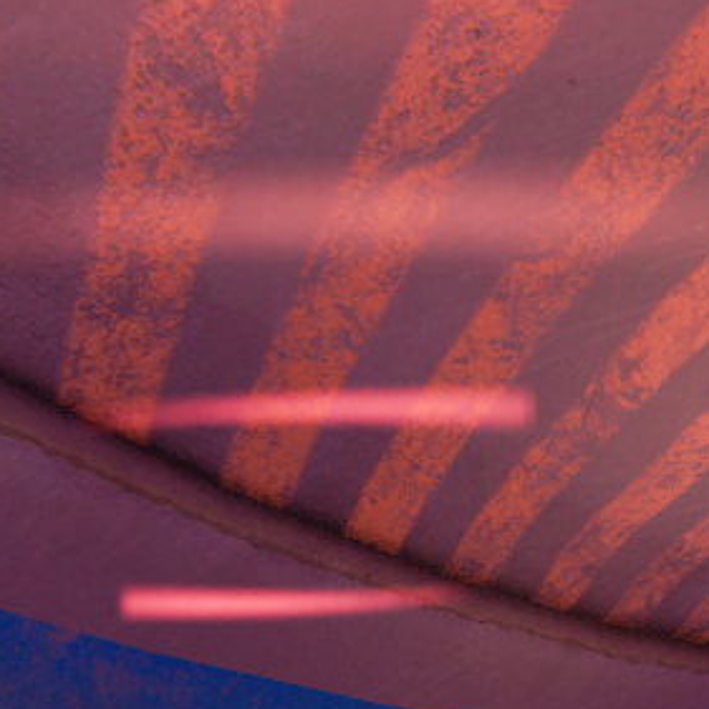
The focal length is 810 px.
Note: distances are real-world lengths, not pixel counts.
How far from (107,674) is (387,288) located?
4574 mm

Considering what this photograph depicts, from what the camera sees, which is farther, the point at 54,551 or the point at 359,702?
the point at 359,702

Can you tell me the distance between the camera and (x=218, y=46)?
5.36m

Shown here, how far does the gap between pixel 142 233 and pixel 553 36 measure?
301cm

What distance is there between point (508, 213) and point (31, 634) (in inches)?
214

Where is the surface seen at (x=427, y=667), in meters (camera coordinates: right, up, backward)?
(0.92, -3.97, -9.71)

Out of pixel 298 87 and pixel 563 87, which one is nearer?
pixel 298 87

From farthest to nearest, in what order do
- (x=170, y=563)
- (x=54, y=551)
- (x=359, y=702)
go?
1. (x=359, y=702)
2. (x=170, y=563)
3. (x=54, y=551)

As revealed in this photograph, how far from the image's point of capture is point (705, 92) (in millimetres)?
6201

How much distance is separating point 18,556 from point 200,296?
267 cm

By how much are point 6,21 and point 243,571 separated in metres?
4.94

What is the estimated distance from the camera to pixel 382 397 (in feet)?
25.5

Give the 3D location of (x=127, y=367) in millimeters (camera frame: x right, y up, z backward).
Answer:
(-1896, -142, -6681)

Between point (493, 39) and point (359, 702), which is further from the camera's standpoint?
point (359, 702)

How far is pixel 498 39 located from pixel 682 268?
2.86m

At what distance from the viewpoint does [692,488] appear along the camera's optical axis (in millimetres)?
10021

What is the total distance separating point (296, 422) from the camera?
7.68 m

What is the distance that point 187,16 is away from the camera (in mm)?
5203

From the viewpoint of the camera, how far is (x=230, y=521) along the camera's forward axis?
7527mm

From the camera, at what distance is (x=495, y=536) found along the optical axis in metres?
9.75

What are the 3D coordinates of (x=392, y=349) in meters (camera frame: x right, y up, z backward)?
(0.31, -0.02, -7.40)

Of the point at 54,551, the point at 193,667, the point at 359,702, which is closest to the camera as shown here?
the point at 54,551

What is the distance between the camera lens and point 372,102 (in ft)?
19.1
